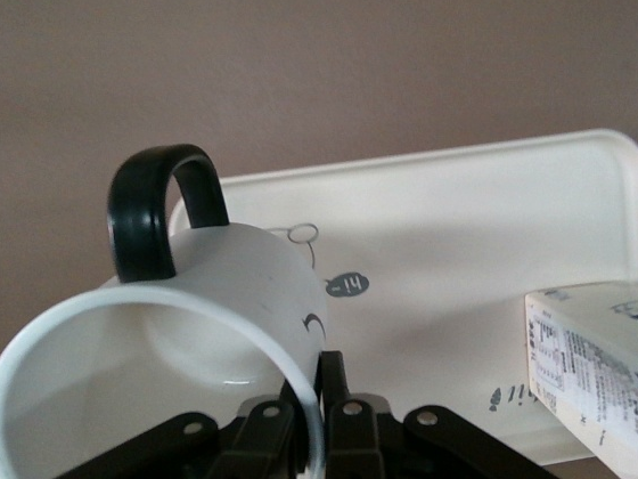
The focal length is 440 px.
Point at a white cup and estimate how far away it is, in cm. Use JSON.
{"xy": [128, 356], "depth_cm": 17.3}
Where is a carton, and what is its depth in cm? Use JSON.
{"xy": [619, 350], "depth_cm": 21.2}
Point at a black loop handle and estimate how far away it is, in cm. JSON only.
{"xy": [137, 194], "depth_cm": 11.9}
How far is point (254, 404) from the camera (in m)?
0.123
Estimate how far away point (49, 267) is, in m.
0.278
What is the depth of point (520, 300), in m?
0.299
